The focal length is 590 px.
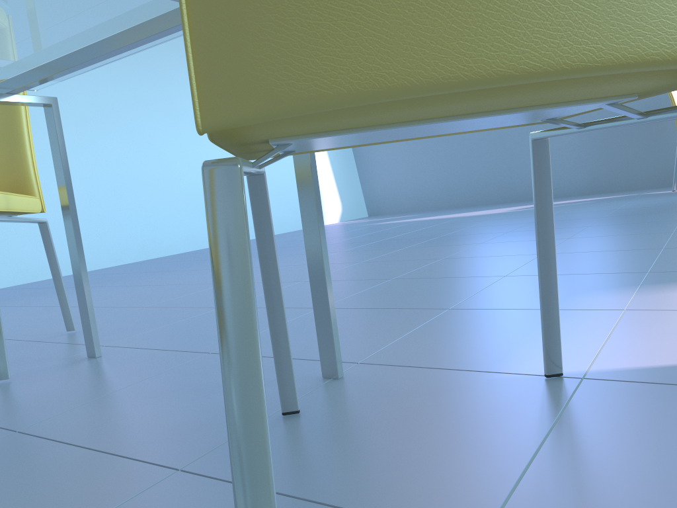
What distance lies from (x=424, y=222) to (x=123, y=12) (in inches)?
135

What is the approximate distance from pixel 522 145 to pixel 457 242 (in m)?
2.89

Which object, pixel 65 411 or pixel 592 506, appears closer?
pixel 592 506

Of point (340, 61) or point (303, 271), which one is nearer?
point (340, 61)

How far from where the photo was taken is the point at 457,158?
548 cm

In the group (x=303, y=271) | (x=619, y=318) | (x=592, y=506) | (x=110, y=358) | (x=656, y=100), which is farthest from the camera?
(x=656, y=100)

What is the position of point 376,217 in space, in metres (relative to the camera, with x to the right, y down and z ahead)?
(0.37, -0.36, 5.75)

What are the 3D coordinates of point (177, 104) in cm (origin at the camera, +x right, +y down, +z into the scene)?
(-117, -109, 425)

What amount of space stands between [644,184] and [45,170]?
171 inches

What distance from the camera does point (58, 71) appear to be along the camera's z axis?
1.03 metres

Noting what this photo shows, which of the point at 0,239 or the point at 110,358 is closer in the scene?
the point at 110,358

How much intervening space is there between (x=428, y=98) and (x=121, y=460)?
578mm

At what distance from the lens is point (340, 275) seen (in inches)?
80.3

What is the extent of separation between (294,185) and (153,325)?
3743 mm

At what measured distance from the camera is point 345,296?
5.33 feet

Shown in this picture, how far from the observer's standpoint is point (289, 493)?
22.7 inches

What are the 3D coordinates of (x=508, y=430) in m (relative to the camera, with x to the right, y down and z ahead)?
(0.19, 0.20, 0.65)

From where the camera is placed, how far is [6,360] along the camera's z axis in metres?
1.15

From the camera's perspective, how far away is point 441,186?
5611 mm

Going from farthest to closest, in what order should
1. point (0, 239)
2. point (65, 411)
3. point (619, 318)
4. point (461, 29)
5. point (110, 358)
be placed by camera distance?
point (0, 239), point (110, 358), point (619, 318), point (65, 411), point (461, 29)

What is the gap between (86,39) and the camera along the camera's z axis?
94 cm

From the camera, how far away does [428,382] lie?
84cm

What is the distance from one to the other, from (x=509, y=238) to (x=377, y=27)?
229 centimetres
